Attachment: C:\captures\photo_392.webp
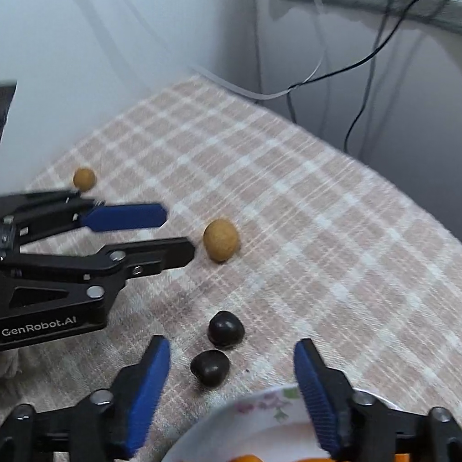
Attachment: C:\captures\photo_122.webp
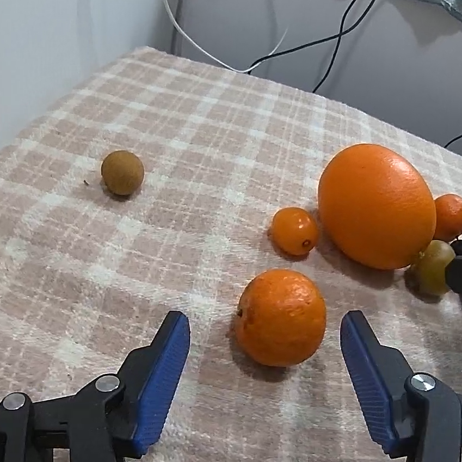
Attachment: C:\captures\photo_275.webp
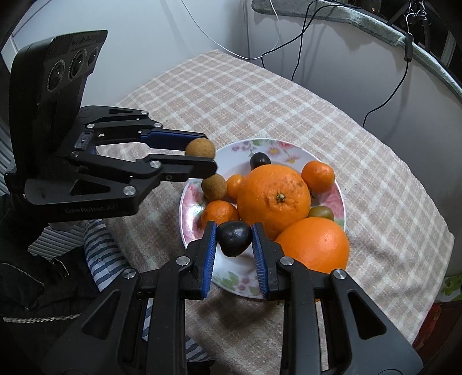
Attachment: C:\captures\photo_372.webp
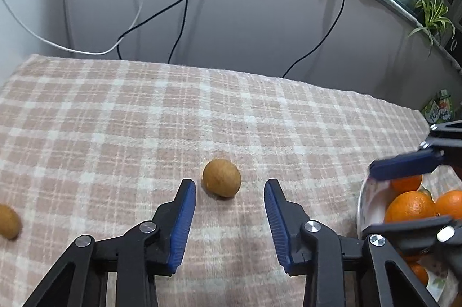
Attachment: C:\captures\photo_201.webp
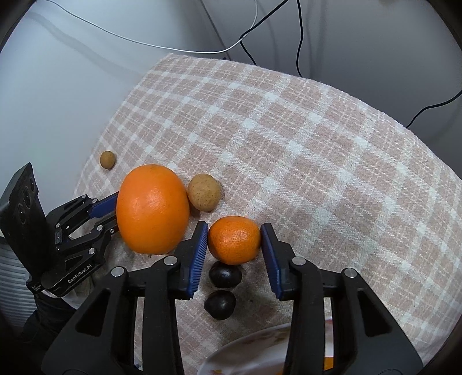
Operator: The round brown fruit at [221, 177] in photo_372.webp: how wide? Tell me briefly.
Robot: 3.0 cm
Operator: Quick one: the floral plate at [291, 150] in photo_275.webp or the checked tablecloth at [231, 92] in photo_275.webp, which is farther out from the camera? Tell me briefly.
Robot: The checked tablecloth, I'd say.
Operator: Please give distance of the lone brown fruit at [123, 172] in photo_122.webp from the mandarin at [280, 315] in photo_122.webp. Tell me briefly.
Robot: About 11.7 cm, straight-line.
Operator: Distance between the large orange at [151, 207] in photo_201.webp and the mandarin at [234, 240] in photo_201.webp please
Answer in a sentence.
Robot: I get 6.1 cm.
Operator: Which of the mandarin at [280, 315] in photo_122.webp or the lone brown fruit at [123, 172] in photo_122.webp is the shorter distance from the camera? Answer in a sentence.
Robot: The closer one is the mandarin.
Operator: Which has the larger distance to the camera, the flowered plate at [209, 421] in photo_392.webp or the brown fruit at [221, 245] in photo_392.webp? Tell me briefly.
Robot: the brown fruit
